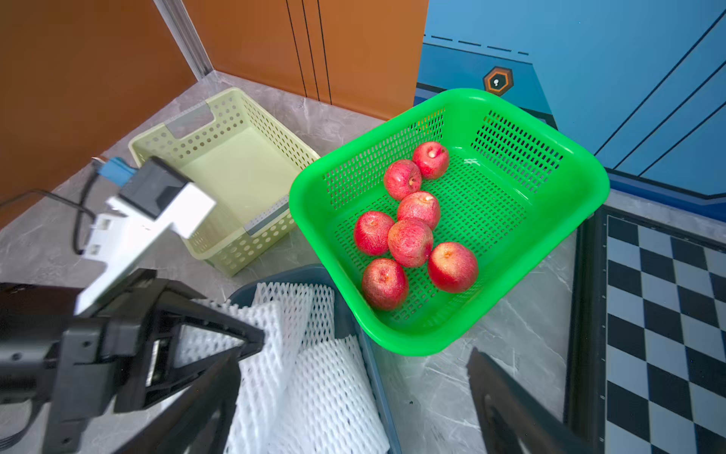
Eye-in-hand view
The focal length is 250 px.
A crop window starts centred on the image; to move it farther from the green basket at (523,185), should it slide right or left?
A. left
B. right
A. left
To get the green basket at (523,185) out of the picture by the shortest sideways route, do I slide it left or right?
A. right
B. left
A. right
